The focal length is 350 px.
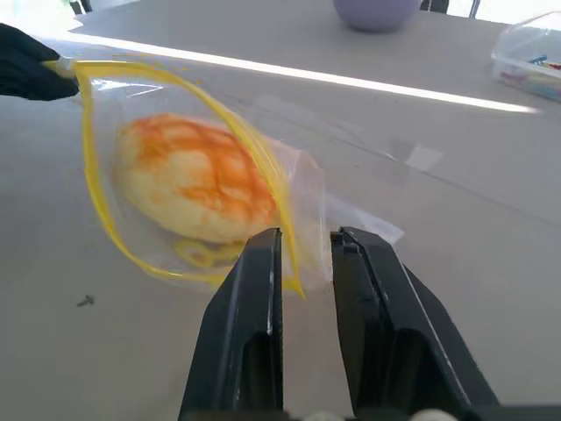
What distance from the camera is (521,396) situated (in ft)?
0.428

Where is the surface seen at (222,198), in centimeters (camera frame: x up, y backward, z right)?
(0.6, -15.8, -2.5)

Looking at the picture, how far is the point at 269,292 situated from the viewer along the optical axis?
2.59 inches

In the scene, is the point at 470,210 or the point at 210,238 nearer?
the point at 210,238

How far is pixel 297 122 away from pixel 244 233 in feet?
0.563

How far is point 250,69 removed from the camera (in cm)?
39.3

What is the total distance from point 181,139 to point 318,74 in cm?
26.3

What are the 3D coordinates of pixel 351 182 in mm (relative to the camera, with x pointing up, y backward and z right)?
(20, -237, 51)

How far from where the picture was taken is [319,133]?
0.935 ft

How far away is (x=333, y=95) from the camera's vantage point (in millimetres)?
338

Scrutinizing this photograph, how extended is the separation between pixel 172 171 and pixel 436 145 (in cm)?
20.9

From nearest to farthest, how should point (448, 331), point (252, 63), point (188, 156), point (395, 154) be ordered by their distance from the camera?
1. point (448, 331)
2. point (188, 156)
3. point (395, 154)
4. point (252, 63)

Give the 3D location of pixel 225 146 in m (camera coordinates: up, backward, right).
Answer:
(0.030, -0.159, -0.024)

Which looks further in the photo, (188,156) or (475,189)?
(475,189)

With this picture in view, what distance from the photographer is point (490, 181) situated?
0.766ft

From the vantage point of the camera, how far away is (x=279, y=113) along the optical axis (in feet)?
1.026

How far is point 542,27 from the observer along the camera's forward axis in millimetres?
358

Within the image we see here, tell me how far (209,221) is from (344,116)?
19.4cm

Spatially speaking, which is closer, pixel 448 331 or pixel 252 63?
pixel 448 331

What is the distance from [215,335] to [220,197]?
0.102 m

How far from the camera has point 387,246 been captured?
77 millimetres

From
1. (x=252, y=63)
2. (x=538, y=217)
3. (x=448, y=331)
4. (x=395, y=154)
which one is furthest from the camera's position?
(x=252, y=63)

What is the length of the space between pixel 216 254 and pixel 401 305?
115 mm
